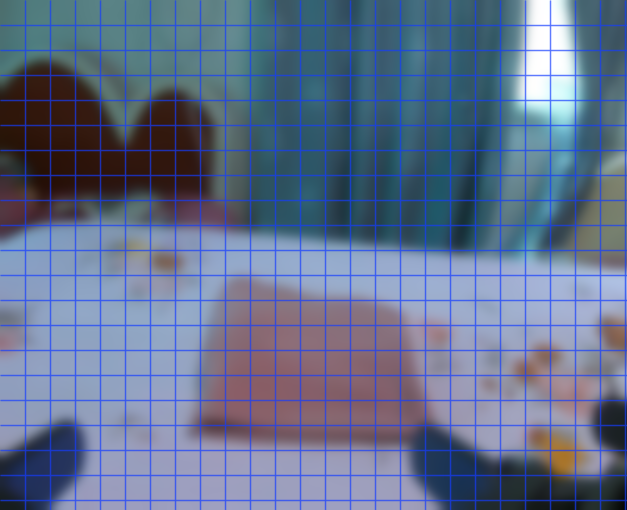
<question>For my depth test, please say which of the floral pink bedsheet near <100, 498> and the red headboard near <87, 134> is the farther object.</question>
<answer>It would be the red headboard.</answer>
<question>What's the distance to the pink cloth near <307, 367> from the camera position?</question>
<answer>It's roughly 21.5 in from the lens.</answer>
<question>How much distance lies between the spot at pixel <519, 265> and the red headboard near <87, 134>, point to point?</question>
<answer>Straight line: 55.6 in.</answer>
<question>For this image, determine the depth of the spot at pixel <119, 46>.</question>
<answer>About 59.5 in.</answer>
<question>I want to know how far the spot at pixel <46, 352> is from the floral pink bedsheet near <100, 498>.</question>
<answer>Around 9.1 in, point to point.</answer>
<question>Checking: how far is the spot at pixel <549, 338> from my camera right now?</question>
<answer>About 26.3 in.</answer>
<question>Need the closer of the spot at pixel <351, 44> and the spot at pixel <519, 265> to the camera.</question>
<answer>Pretty sure it's the spot at pixel <519, 265>.</answer>
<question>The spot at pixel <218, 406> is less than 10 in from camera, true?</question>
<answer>No</answer>
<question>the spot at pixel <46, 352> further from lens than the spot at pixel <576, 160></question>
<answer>No</answer>
